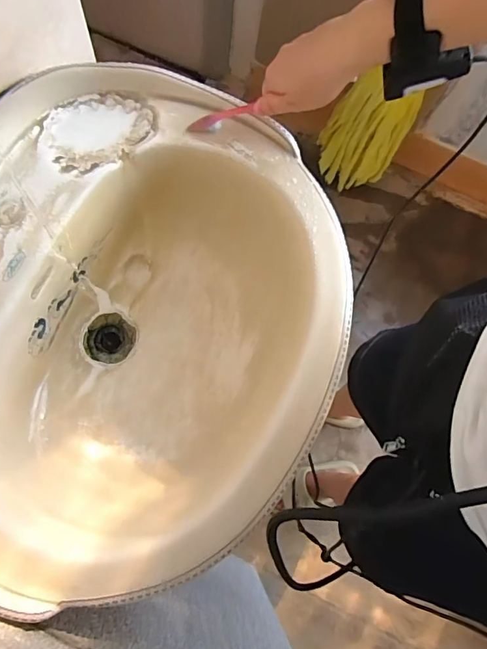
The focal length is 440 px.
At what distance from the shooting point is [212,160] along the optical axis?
20.00 inches

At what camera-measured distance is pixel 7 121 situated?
0.457 metres

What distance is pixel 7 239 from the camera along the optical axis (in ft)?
1.446

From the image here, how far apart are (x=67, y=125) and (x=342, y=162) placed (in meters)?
0.941

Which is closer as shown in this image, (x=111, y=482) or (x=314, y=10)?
(x=111, y=482)

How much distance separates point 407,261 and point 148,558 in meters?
1.190

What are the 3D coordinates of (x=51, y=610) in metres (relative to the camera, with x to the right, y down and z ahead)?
(-0.170, 0.252, 0.362)

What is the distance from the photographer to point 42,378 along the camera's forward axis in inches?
20.18

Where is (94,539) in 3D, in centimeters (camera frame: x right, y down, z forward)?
(-14.7, 20.9, 40.7)

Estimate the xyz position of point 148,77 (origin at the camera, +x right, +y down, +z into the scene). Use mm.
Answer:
(-107, -268, 485)

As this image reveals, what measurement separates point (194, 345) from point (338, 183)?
3.209 feet

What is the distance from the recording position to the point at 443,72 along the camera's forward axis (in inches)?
15.91

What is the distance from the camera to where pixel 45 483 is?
44.9 cm

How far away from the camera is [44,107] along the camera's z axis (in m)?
0.474

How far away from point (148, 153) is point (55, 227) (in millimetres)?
132

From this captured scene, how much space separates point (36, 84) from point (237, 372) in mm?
380

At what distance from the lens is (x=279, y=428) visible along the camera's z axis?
43.2 cm

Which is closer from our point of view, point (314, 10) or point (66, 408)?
point (66, 408)

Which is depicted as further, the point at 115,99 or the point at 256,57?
the point at 256,57

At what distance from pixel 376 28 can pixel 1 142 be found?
0.376 meters

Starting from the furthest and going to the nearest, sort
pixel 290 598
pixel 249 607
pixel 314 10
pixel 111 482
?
pixel 314 10, pixel 290 598, pixel 249 607, pixel 111 482

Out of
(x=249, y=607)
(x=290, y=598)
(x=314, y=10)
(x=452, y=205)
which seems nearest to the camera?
(x=249, y=607)

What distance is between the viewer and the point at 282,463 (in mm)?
420
